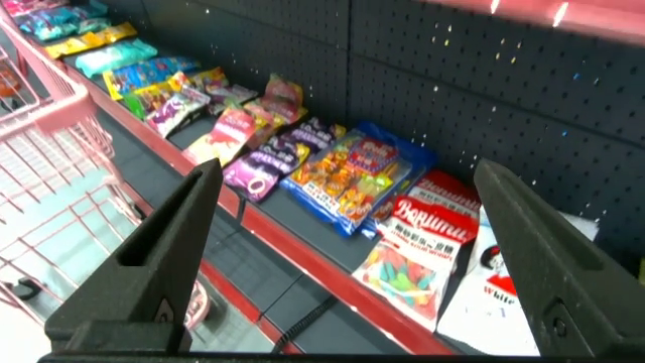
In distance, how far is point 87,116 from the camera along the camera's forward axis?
1.435ft

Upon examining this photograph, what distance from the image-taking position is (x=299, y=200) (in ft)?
1.797

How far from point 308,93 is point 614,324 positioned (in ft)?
2.402

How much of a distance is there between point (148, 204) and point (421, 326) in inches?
38.11

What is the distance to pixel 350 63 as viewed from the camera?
629mm

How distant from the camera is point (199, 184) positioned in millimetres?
107

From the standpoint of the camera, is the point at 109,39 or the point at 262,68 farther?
the point at 109,39

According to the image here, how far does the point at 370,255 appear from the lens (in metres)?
0.475

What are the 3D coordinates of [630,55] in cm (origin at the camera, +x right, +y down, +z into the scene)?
(33.8, -14.0, 37.0)

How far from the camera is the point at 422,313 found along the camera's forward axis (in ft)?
1.401

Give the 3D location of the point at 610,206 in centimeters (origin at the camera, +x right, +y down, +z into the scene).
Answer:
(40.3, 3.3, 47.1)

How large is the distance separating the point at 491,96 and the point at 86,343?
54.2cm

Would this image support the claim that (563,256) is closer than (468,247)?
Yes

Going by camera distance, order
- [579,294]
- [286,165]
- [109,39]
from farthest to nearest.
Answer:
[109,39], [286,165], [579,294]

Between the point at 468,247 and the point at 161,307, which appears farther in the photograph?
the point at 468,247

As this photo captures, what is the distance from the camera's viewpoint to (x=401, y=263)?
45.6cm

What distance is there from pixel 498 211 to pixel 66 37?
4.842ft

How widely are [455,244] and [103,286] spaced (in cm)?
43.6

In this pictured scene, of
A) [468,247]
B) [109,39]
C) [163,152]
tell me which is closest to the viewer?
[468,247]

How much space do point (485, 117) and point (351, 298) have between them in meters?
0.340

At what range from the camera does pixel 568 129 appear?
1.472 ft

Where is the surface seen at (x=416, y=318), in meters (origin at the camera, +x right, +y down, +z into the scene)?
(0.120, 0.174, 0.429)

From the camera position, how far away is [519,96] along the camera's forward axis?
465 millimetres
